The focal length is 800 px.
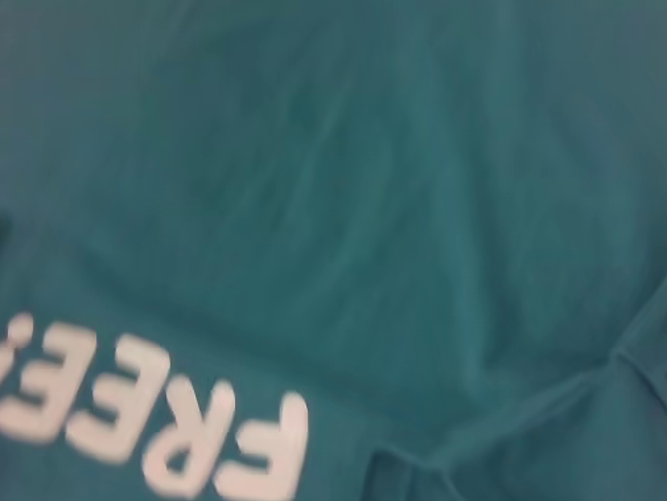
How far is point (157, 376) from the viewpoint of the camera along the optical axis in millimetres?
373

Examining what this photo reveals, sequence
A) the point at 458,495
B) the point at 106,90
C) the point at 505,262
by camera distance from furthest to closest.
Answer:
the point at 106,90
the point at 505,262
the point at 458,495

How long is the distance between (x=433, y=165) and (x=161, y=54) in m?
0.188

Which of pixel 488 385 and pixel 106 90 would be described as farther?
pixel 106 90

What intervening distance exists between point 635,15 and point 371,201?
0.526ft

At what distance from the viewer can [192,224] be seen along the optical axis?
40.9 centimetres

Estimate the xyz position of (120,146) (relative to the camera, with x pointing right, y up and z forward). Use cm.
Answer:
(-11.8, 5.8, 44.7)

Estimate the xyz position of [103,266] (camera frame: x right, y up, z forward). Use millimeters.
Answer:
(-117, -8, 411)

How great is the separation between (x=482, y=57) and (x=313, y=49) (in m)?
0.094

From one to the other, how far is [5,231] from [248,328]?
159 mm

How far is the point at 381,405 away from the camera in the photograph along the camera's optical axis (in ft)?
1.110

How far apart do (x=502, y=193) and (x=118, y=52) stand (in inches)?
9.98

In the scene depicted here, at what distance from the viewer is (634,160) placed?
361mm

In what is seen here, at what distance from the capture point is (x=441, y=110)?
40.0 centimetres

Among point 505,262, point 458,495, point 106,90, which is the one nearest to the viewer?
point 458,495

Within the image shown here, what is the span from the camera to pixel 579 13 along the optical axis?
406 millimetres

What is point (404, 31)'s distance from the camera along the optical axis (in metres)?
0.431

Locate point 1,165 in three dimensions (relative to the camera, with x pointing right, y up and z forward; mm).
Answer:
(-189, 48, 462)

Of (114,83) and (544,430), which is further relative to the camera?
(114,83)

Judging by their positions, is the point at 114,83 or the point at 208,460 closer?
the point at 208,460

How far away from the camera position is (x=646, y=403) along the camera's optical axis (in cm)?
31.0

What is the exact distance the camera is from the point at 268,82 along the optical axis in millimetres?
440

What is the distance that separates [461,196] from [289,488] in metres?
0.152
